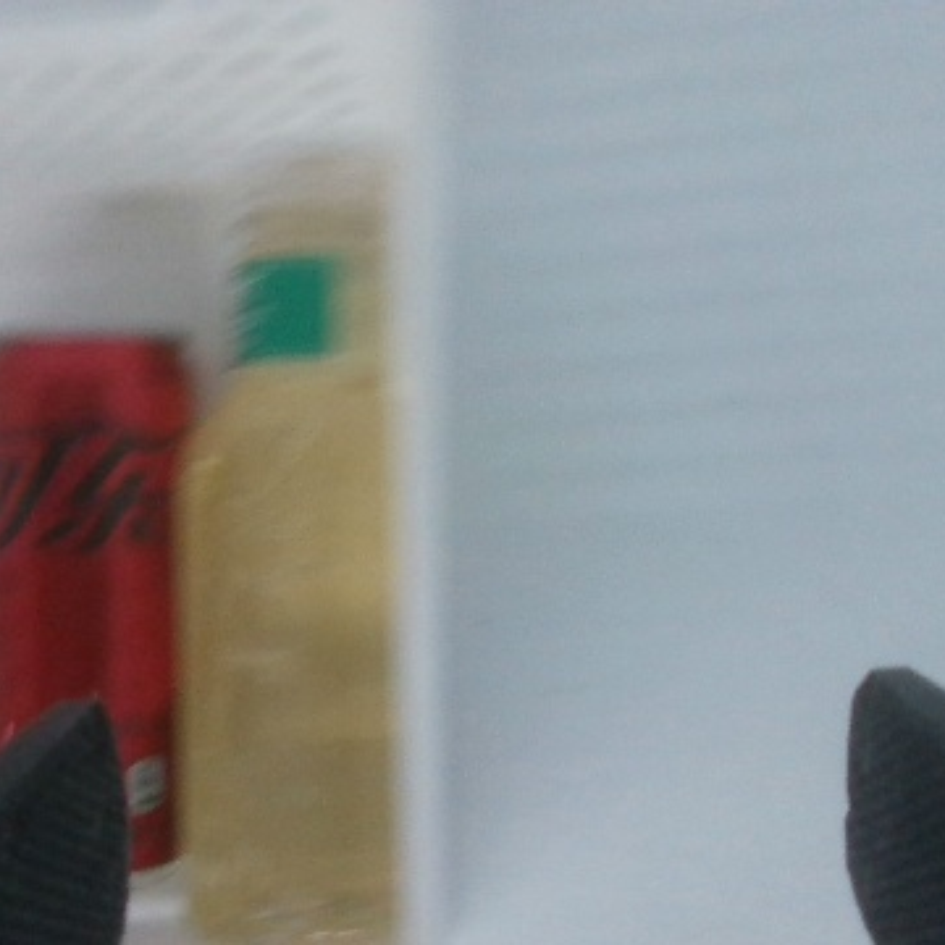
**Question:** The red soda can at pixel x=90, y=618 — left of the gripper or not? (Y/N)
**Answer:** Y

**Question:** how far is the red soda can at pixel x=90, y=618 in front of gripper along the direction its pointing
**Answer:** 16.9 centimeters

